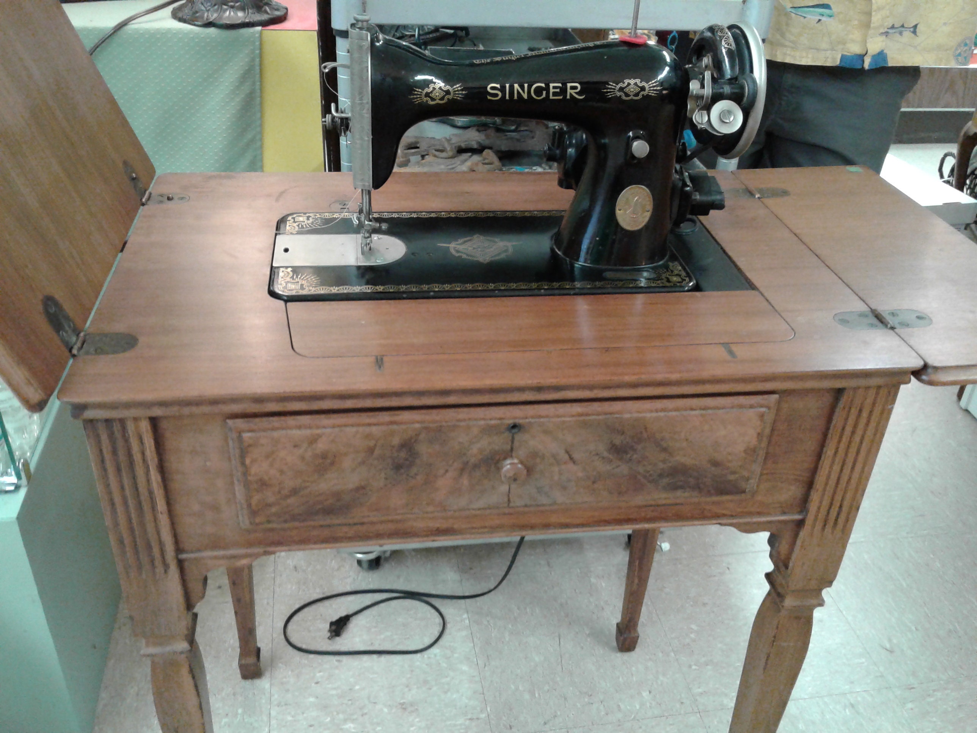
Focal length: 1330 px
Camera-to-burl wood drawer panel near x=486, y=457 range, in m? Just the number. 1.13
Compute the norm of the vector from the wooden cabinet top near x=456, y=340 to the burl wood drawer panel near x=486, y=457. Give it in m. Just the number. 0.10
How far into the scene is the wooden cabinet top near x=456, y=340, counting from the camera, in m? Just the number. 1.13
